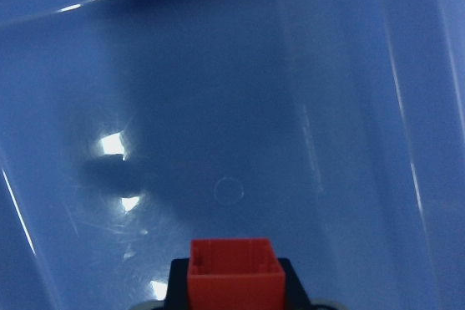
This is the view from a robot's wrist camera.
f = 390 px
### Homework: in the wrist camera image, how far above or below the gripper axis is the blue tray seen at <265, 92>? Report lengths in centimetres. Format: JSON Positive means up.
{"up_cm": 7.9}

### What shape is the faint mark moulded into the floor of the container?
A small circle

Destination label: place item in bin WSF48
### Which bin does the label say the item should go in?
WSF48

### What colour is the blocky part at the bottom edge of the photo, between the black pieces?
The blocky part is red.

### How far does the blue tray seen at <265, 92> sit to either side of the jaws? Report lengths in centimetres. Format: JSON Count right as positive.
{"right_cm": 2.1}

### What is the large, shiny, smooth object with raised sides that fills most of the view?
A plastic tray

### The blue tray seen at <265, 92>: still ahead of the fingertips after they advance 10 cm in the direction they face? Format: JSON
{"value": false}

